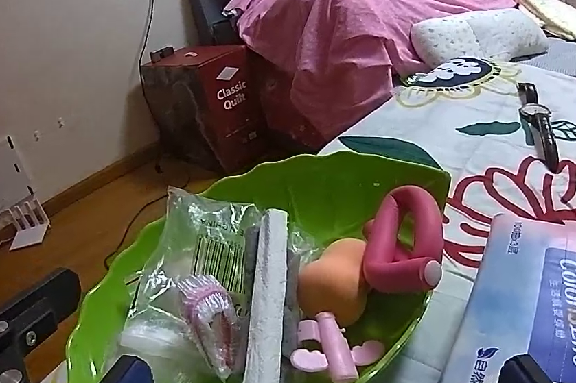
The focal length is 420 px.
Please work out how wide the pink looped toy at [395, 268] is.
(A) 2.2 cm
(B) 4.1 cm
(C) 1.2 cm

(B) 4.1 cm

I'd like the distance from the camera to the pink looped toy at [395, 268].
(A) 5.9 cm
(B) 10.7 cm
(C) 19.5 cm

(C) 19.5 cm

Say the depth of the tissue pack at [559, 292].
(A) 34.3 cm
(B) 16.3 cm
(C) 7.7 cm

(B) 16.3 cm

